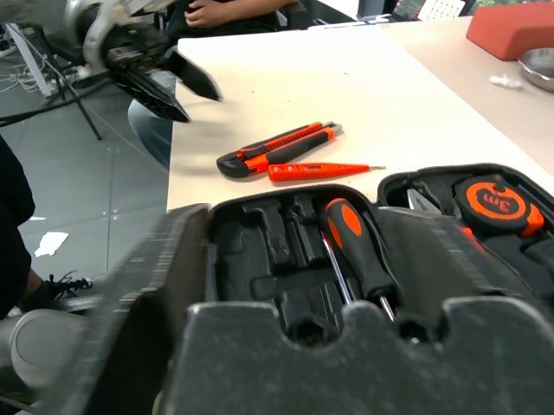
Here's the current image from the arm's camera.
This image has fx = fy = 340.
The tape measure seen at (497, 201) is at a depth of 10.8 inches.
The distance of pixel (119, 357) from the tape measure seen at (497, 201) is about 11.8 inches.
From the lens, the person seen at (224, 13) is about 36.5 inches away.
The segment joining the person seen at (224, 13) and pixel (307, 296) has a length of 36.2 inches.
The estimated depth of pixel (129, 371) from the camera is 2.5 inches.
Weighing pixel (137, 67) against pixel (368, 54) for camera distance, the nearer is pixel (137, 67).
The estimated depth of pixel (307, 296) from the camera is 9.1 inches.
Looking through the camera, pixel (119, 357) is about 2.4 inches away.
